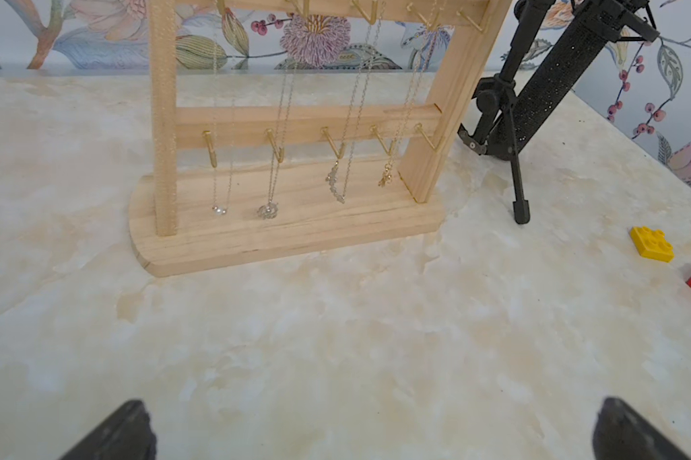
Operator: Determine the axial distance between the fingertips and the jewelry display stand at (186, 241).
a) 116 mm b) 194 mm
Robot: b
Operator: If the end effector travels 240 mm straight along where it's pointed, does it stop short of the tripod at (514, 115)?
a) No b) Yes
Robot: b
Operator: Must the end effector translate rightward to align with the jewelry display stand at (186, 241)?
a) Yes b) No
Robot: b
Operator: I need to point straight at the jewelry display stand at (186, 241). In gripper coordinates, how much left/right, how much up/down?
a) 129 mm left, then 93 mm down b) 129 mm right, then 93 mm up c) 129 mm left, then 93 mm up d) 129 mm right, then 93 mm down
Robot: a
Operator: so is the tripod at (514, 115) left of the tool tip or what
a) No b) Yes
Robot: a
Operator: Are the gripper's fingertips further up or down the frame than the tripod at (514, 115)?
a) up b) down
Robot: b
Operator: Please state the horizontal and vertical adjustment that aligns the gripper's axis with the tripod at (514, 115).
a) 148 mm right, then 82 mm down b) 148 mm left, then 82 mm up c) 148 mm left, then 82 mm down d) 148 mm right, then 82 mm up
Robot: a
